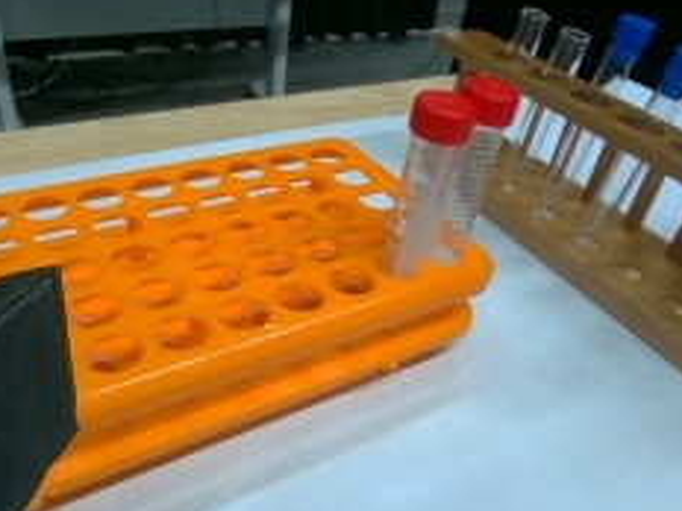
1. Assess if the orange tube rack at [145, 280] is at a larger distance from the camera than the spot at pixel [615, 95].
No
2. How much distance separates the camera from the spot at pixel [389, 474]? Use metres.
0.23
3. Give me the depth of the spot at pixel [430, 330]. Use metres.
0.26
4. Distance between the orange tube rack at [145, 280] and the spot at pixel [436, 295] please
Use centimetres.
11
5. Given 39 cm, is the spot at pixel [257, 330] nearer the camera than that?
Yes
